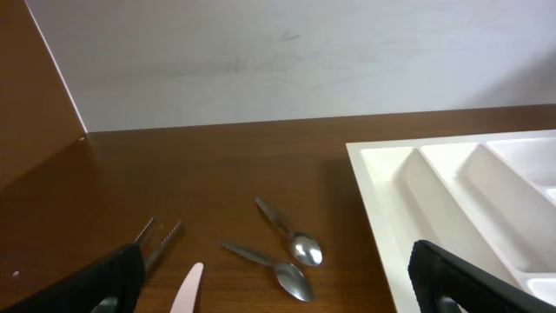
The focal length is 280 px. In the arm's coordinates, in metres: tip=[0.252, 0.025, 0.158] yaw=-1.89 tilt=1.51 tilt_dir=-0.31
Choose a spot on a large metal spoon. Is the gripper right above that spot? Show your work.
Large metal spoon: pixel (290, 277)
Spot straight below the gripper: below the picture
Error right in the picture ≈ -0.004 m
Error up in the picture ≈ 0.113 m
Picture right, in the arm's axes = (cos(yaw), sin(yaw)) = (cos(-1.89), sin(-1.89)) = (-0.314, -0.949)
Picture up, in the arm's axes = (-sin(yaw), cos(yaw)) = (0.949, -0.314)
Move = error right × picture right + error up × picture up = -0.004 × (-0.314, -0.949) + 0.113 × (0.949, -0.314) = (0.108, -0.032) m
Target = tip + move = (0.252, 0.025) + (0.108, -0.032) = (0.360, -0.007) m
Distance to move = √(0.108² + (-0.032)²) = 0.113 m
Lined up (within 0.02 m)? 0.113 ≥ 0.02, so no
